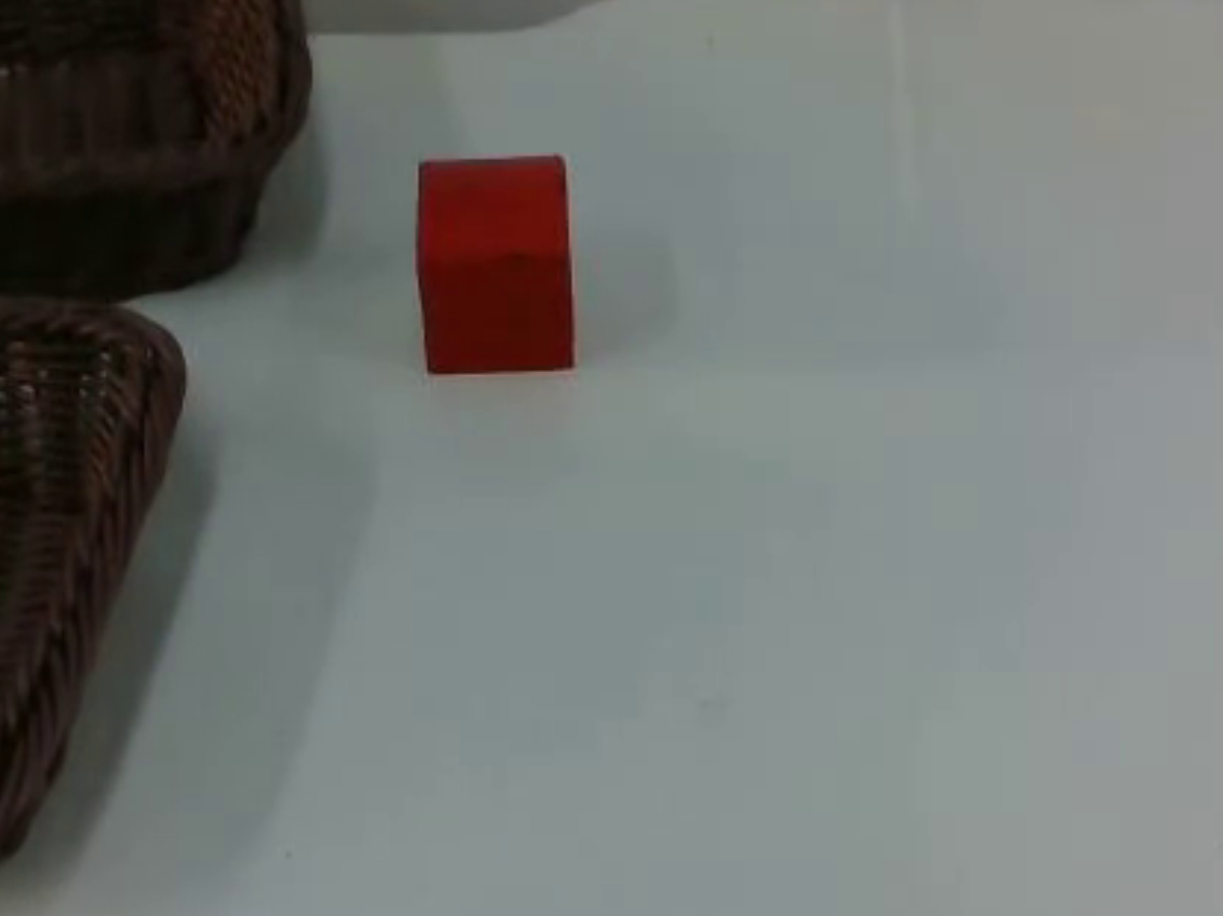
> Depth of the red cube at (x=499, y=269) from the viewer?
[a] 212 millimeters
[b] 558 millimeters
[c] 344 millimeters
b
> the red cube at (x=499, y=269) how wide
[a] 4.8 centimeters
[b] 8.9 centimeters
a
